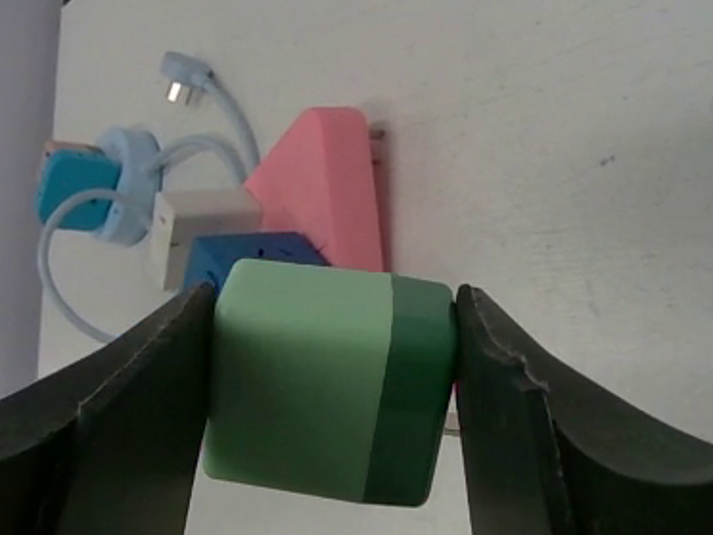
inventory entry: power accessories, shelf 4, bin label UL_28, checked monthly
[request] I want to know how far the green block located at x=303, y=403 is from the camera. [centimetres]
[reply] 14
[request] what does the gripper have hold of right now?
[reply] it's holding a green block between its two fingers.
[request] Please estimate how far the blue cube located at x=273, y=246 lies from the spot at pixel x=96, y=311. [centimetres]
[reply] 39
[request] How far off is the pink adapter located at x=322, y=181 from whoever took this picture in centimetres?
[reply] 39
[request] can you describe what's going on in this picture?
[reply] a dark two-fingered gripper is close to a pale, slightly marked surface with a cluster of colorful blocky items on it. there are pink, blue, white and teal pieces, plus a light-colored cord ending in a plug. a green block is up front between the fingers.
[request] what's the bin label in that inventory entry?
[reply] UL_28
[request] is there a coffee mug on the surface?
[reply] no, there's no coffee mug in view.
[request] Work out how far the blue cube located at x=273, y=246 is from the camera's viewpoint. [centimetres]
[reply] 39
